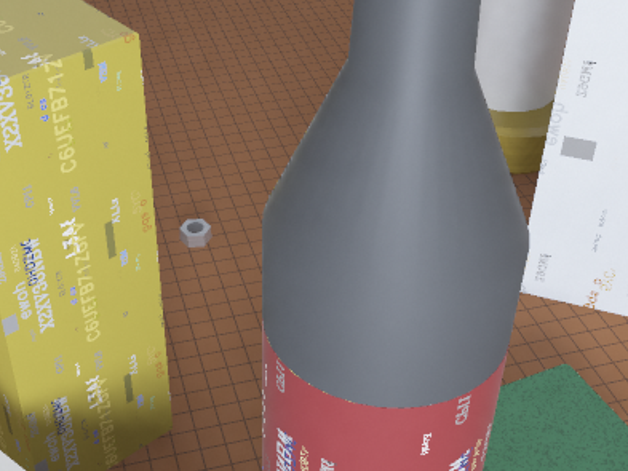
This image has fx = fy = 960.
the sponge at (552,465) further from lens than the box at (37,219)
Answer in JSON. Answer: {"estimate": true}
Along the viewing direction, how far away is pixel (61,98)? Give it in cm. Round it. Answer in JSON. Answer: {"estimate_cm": 32}
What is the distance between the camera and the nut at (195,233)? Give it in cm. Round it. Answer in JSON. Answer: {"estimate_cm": 56}
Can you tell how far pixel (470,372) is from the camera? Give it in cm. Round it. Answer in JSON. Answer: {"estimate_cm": 27}
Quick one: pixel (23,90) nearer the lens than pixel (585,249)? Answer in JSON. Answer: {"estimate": true}
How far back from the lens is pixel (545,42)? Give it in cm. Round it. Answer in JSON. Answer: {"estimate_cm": 60}
